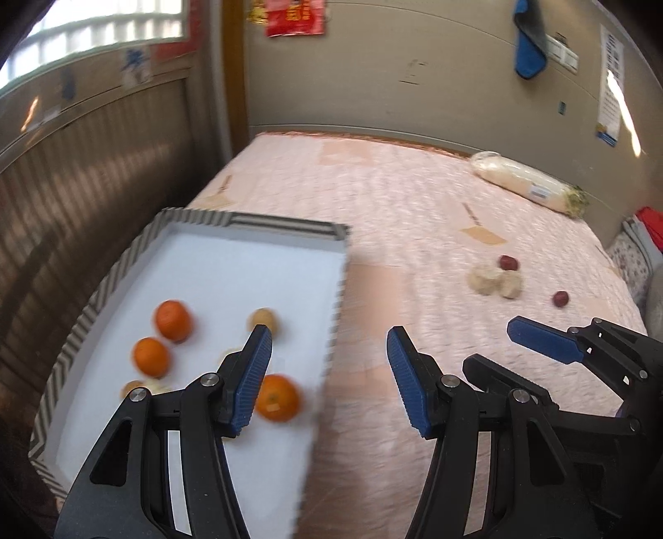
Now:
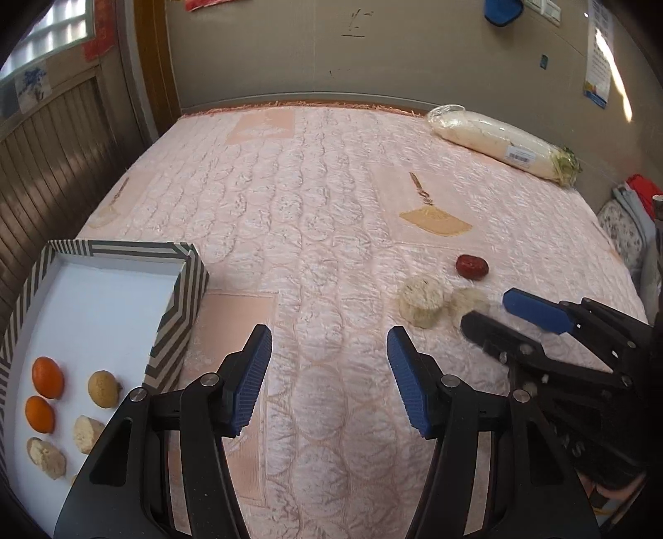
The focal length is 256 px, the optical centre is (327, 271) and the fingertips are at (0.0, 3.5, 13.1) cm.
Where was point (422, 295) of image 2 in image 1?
[485, 272]
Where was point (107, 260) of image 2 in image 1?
[246, 232]
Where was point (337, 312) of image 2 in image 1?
[436, 281]
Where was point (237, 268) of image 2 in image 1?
[366, 250]
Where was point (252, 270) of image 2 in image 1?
[377, 252]
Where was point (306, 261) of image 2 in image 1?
[411, 250]
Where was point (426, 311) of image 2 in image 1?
[489, 281]
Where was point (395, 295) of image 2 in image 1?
[467, 275]
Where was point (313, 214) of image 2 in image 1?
[408, 223]
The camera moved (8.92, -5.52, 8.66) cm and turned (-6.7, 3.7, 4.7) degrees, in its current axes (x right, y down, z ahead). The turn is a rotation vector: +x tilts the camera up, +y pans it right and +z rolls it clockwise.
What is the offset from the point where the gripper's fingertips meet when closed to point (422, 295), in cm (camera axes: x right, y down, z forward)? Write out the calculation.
Same point in image 1: (485, 272)
Lens distortion: large, but it has little effect on this depth
Corrected for the turn = (485, 272) rotated by (6.7, -3.7, -4.7) degrees = (463, 230)
Shift in y = 230 - 295 = -65 px
Pixels from centre = 230 - 271 = -41 px
Depth = (focal length × move down - pixels from centre × move ahead) / shift = (256 × (-5.52) - (-41) × 8.66) / (-65) = (-1413.12 - (-355.06)) / (-65) = -1058.06 / (-65) = 16.3 cm
Right of the camera ≈ 6.4 cm
Down from the camera ≈ 1.7 cm
Offset = (right, down, depth) - fingertips = (6.4, 1.7, 16.3) - (0.0, 3.5, 13.1) = (6.4, -1.8, 3.2) cm
Is that point where the fingertips would close? no
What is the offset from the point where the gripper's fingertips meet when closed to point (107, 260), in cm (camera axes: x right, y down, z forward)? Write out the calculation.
Same point in image 1: (246, 232)
Lens distortion: too large to triangulate
Depth ≈ 16.4 cm
Right of the camera ≈ -19.5 cm
Down from the camera ≈ -1.0 cm
Offset = (right, down, depth) - fingertips = (-19.5, -1.0, 16.4) - (0.0, 3.5, 13.1) = (-19.5, -4.5, 3.3) cm
Is that point where the fingertips would close? no
